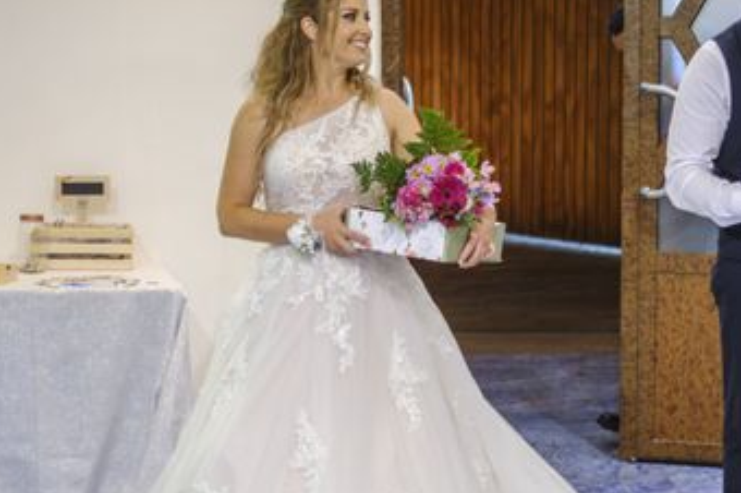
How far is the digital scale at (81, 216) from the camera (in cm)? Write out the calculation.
Edges: (29, 237), (135, 237)
True size ≈ 32.7 cm
Size in the image = 135 - 29 = 106 px
Focal length ≈ 2040 px
Distance from the camera = focal length × true size / size in the image = 2040 × 32.7 / 106 = 629.3 cm
